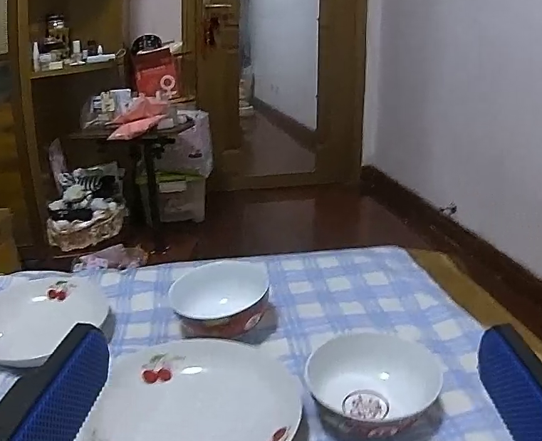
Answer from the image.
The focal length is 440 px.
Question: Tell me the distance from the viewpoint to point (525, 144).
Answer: 1205 millimeters

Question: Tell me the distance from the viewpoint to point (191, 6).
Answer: 1836 millimeters

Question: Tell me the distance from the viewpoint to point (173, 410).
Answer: 365 millimeters

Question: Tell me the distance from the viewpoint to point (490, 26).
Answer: 1269 millimeters

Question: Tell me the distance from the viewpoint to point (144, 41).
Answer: 1731 millimeters

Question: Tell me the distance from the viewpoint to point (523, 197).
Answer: 1240 millimeters

